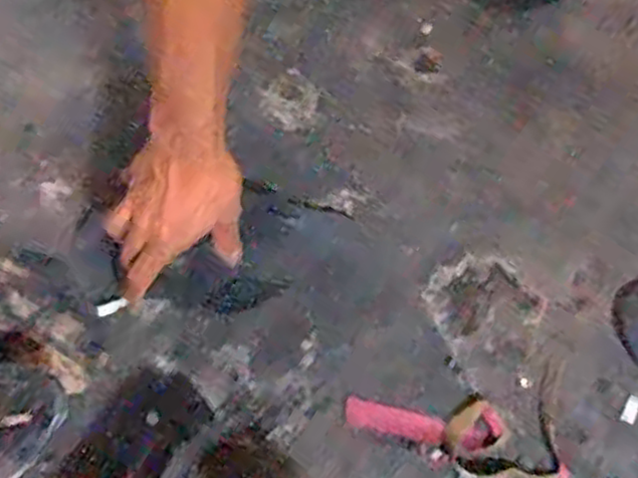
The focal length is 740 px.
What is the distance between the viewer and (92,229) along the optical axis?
0.701 m

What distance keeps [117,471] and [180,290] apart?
166 millimetres

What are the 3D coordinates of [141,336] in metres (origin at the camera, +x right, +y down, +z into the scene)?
(-0.165, 0.090, 0.683)

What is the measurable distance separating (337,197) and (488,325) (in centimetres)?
18.4

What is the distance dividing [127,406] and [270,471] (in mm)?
140

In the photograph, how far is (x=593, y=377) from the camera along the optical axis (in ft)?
2.337

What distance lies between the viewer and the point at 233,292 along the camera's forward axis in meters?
0.695

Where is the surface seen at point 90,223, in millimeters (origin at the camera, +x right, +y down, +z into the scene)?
(-220, -15, 701)

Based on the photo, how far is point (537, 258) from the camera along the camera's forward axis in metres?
0.710

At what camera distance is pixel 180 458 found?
0.650 meters

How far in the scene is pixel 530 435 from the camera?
0.699 meters

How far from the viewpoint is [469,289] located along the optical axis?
0.700 m

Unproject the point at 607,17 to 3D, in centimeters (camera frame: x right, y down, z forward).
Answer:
(28.2, -21.8, 72.9)

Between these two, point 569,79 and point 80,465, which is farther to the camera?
point 569,79

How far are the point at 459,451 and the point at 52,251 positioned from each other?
1.361 ft

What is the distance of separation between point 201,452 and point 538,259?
0.356m

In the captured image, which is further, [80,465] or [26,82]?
[26,82]

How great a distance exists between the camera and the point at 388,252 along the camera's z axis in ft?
2.344

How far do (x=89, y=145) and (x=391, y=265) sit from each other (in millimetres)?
317

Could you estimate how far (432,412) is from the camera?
680 millimetres
